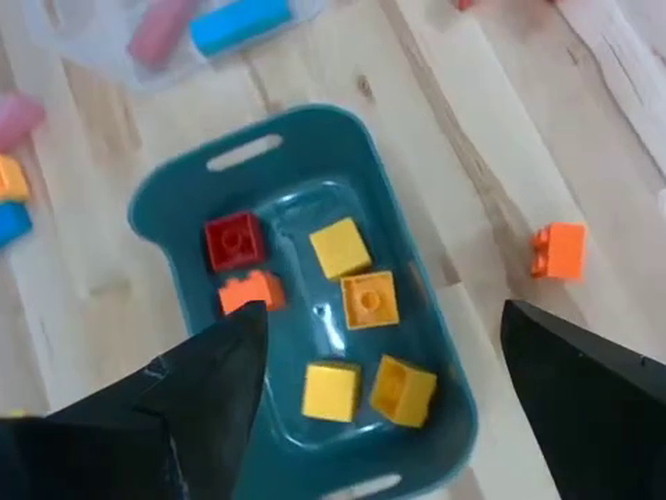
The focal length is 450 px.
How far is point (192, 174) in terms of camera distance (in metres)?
0.269

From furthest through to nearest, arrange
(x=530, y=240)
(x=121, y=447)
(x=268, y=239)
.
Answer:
(x=268, y=239), (x=530, y=240), (x=121, y=447)

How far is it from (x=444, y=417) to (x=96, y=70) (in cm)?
37.1

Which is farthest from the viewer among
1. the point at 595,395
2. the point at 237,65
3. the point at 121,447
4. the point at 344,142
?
the point at 237,65

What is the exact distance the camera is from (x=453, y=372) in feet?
0.793

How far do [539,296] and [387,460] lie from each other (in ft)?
0.454

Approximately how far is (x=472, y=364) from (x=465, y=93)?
18.4 centimetres

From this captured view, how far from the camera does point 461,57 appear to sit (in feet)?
1.031

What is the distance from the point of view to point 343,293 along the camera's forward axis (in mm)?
279

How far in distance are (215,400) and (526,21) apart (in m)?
0.337

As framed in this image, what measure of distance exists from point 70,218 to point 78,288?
0.055 m

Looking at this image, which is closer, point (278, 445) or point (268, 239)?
point (278, 445)

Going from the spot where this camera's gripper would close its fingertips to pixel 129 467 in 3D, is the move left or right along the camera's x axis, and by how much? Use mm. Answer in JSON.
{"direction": "left", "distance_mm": 38}

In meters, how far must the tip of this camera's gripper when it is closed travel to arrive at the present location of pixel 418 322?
0.179

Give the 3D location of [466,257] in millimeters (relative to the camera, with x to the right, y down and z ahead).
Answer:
(89, 5, 296)

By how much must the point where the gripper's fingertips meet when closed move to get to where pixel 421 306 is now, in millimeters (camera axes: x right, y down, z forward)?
(38, 16, 164)

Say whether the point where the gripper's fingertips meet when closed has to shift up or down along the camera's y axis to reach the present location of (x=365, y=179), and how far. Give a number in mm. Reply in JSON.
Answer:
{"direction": "up", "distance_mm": 64}

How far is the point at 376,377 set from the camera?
0.280m

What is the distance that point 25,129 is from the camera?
0.374m

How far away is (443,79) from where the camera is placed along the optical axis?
315mm

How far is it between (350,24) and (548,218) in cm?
20.1

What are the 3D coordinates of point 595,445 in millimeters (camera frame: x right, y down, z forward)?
(43, 32, 72)

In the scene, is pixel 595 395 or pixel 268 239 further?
pixel 268 239

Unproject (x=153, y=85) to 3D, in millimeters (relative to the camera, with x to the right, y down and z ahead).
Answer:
(-141, -130, 360)

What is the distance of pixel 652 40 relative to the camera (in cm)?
28.9

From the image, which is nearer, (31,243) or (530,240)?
(530,240)

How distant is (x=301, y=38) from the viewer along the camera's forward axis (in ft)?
1.117
